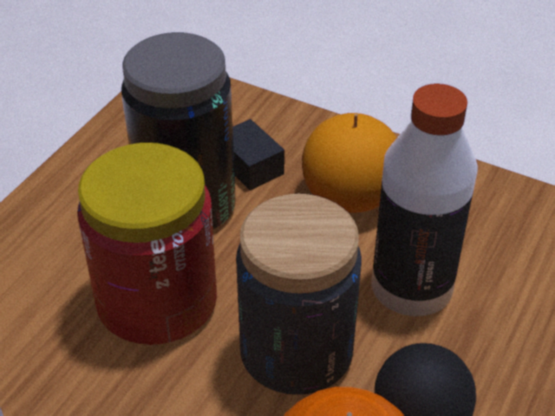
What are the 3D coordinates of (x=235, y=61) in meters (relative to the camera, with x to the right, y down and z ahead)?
(-0.036, -0.125, 0.808)

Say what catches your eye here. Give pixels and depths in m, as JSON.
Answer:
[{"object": "bottle", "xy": [424, 204], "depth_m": 0.540}]

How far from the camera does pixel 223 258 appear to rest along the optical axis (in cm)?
64.4

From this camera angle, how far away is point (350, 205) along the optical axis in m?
0.65

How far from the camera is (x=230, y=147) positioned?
0.63 metres

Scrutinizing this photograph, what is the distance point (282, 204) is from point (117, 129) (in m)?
0.26

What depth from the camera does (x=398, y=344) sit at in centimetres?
59.2

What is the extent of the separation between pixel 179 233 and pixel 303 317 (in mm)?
86

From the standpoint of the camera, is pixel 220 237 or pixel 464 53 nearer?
pixel 220 237

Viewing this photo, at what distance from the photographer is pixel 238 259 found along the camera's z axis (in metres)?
0.52

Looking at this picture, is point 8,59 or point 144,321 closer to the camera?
point 144,321

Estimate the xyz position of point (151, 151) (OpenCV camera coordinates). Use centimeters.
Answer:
(-7.4, -3.4, 56.1)

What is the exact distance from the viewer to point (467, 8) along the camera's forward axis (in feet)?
2.85

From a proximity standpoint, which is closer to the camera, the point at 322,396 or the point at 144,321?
the point at 322,396

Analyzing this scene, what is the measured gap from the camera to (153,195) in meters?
0.53

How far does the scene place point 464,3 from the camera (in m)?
0.87

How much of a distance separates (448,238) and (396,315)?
7.3cm

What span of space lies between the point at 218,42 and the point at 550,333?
15.37 inches
